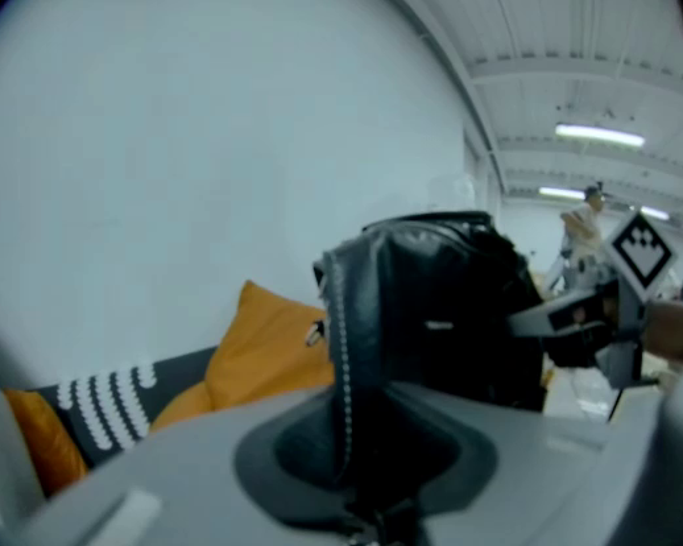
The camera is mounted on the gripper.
Operator: the depth at the spot at pixel (301, 318)?
Robot: 21.2 inches
Operator: depth of the spot at pixel (181, 277)
Robot: 17.6 inches
Operator: Can you tell how far the spot at pixel (318, 133) is from the camera?
Robot: 25.8 inches
Operator: The spot at pixel (445, 115) — depth?
Robot: 53.5 inches
Operator: Is the spot at pixel (499, 178) further back in the scene than the spot at pixel (472, 127)? Yes or no?
Robot: yes
Operator: What depth does the camera see the spot at pixel (388, 123) at?
Robot: 35.3 inches
